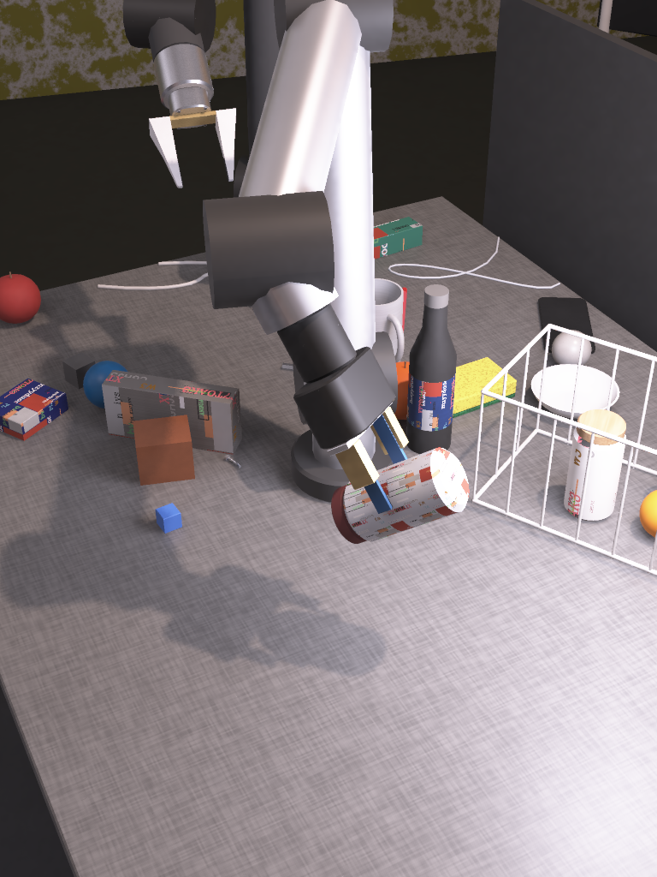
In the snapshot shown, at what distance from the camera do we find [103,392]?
1.572 meters

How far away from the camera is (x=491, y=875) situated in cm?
107.1

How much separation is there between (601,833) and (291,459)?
0.613m

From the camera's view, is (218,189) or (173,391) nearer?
(173,391)

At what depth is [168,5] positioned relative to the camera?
5.007 ft

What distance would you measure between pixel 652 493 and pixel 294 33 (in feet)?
2.203

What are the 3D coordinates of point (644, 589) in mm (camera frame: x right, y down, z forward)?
(363, 173, 1366)

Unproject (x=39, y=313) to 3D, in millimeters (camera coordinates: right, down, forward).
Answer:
(-454, -197, 1875)

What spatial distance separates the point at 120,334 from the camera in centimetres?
182.2

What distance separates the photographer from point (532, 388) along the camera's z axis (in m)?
1.645

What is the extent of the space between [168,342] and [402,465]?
738mm

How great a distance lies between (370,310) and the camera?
4.589 ft

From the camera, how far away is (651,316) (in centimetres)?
192.7

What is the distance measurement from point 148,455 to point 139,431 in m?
0.038

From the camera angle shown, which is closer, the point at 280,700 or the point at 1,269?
the point at 280,700

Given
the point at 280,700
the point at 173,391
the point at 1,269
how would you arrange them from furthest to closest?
the point at 1,269 > the point at 173,391 > the point at 280,700

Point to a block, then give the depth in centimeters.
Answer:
[168, 518], 143.9 centimeters

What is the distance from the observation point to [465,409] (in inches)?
64.78
